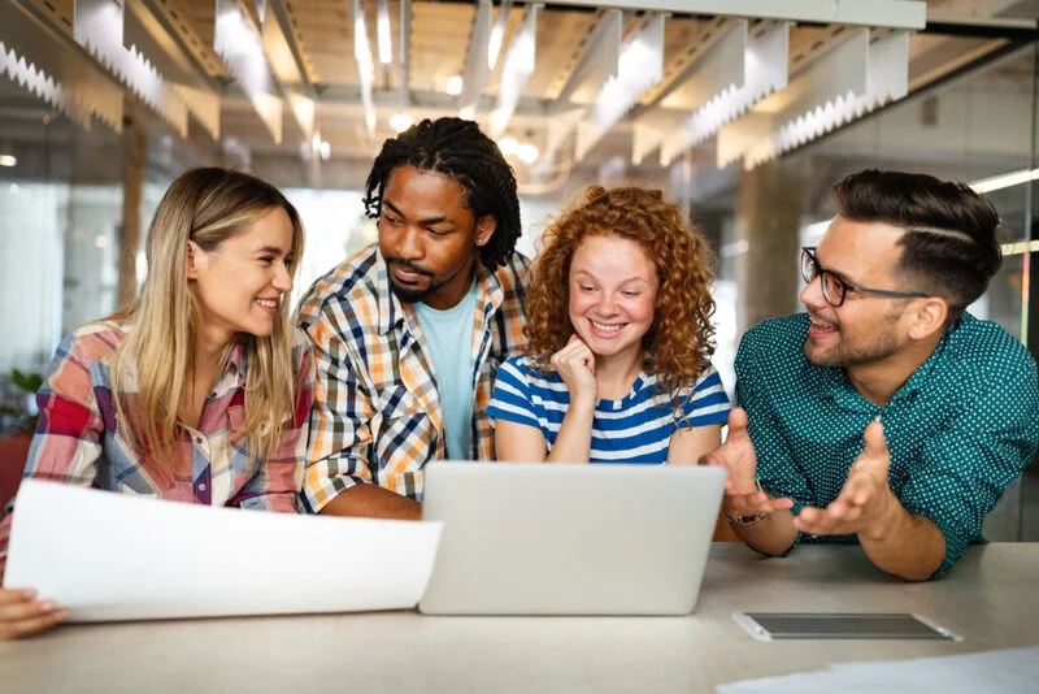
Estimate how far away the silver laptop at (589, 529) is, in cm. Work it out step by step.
Opposite edges: (423, 515), (716, 521)
Real span ≈ 37.5 cm
Span in pixels = √((716 - 423)² + (521 - 515)²) = 293 px
Focal length ≈ 970 px
Depth = focal length · real span / span in pixels = 970 · 37.5 / 293 = 124.1 cm
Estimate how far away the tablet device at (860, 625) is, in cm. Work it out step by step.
Opposite edges: (740, 625), (944, 628)
Real span ≈ 27.7 cm
Span in pixels = √((944 - 740)² + (628 - 625)²) = 204 px
Depth = focal length · real span / span in pixels = 970 · 27.7 / 204 = 131.7 cm
